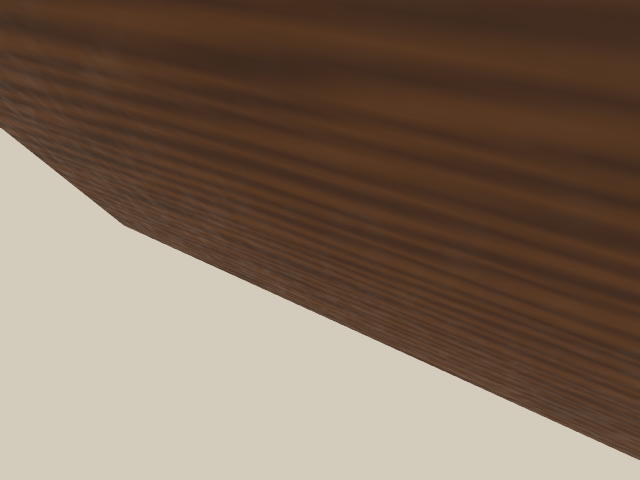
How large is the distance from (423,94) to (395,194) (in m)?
0.154

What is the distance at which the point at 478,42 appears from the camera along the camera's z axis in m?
0.230

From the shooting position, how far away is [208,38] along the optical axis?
13.35 inches

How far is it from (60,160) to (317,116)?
1144 mm

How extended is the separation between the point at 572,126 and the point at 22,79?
937 millimetres

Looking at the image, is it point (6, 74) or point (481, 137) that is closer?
point (481, 137)

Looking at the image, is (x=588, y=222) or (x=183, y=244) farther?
(x=183, y=244)

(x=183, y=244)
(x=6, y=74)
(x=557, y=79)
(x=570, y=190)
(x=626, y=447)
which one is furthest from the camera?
(x=183, y=244)

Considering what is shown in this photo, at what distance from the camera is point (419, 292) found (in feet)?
2.152

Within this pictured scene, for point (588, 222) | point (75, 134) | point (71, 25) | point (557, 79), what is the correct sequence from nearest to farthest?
1. point (557, 79)
2. point (588, 222)
3. point (71, 25)
4. point (75, 134)

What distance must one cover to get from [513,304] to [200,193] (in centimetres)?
67.7

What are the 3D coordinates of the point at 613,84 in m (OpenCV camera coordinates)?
(0.200, -0.106, 0.215)

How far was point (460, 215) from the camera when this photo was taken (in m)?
0.397

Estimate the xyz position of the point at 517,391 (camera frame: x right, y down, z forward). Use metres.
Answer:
(0.594, 0.456, 0.949)

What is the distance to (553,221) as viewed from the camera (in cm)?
33.8

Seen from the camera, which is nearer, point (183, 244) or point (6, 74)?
point (6, 74)

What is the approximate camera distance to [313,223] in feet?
1.988

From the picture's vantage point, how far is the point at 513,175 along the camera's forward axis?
12.28 inches

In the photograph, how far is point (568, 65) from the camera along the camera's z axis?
21.7cm

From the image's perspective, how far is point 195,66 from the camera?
38.5cm

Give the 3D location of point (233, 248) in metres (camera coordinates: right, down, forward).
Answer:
(-0.283, 0.028, 1.031)

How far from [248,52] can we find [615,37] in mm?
300

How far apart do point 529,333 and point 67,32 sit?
0.890m
